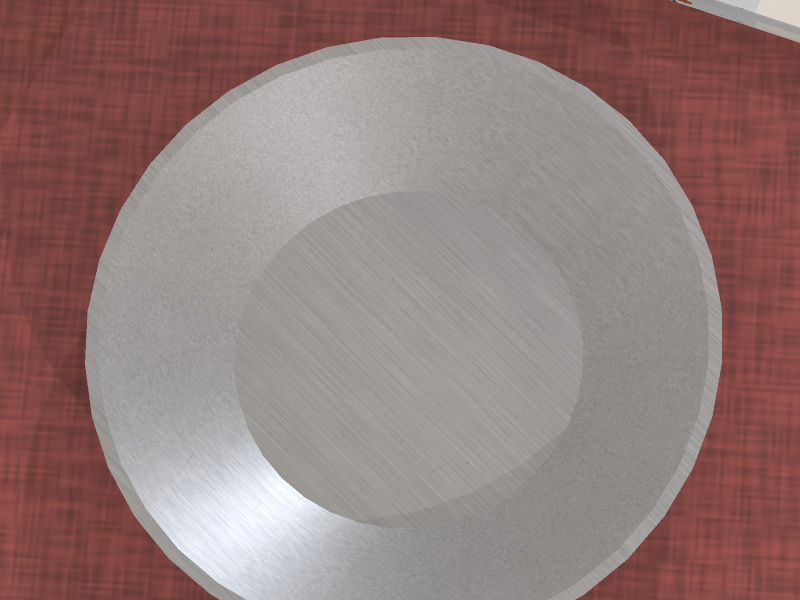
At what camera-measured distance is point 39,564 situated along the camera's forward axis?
805mm

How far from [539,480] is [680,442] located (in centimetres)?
3.6

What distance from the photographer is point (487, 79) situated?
0.81 metres

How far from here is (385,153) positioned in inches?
32.17

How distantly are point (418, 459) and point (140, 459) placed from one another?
0.208ft

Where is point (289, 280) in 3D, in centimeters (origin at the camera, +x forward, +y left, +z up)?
(81.5, 2.6, 0.5)

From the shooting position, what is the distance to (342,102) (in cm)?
81.4

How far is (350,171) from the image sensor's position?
2.683ft

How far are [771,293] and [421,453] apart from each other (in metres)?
0.09

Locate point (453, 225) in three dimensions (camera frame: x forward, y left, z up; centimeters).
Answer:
(81.5, -1.2, 1.7)

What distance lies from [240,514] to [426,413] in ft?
0.16

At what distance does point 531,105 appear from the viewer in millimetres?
807

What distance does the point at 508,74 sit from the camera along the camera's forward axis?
31.78 inches

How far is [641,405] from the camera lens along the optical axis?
0.79 m
